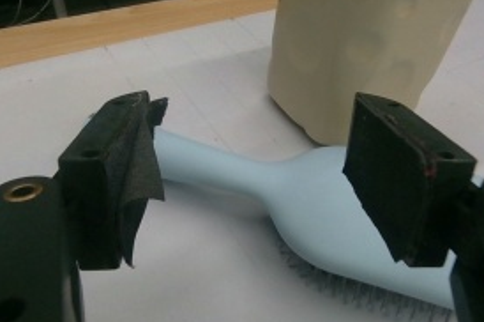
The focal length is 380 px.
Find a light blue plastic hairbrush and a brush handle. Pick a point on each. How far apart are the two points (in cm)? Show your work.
Light blue plastic hairbrush: at (301, 186), depth ≈ 17.4 cm
Brush handle: at (193, 163), depth ≈ 19.1 cm
Difference in the image plane ≈ 5.1 cm
Depth difference = 19.1 - 17.4 = 1.7 cm
Distance = √(difference in the image plane² + depth difference²) = √(5.1² + 1.7²) = 5.4 cm
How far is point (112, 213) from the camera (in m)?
0.080
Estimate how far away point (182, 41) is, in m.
0.324
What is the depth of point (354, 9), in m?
0.177
